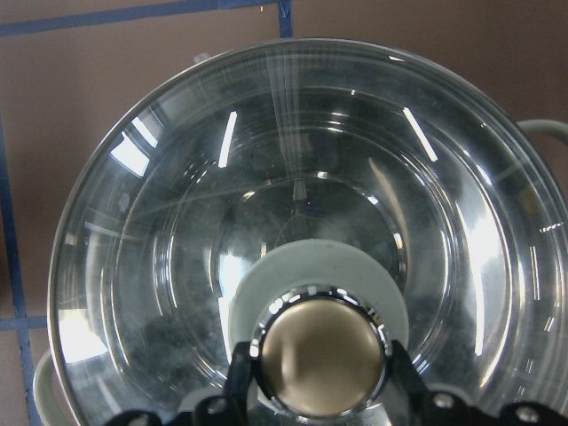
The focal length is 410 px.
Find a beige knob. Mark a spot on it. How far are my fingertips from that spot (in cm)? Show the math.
Where the fingertips would meet: pixel (317, 364), depth ~ 16.0 cm
Beige knob: pixel (322, 355), depth ~ 14.0 cm
Forward = object depth - fingertip depth = 14.0 - 16.0 = -2.0 cm
Right of the fingertips ~ 0.0 cm
Down from the fingertips ~ -1.1 cm
Straight-line distance = sqrt(forward**2 + right**2 + down**2) = sqrt((-2.0)**2 + 0.0**2 + (-1.1)**2) = 2.3 cm
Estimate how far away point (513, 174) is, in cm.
18.7
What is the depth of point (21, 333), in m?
0.340
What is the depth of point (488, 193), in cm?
20.1
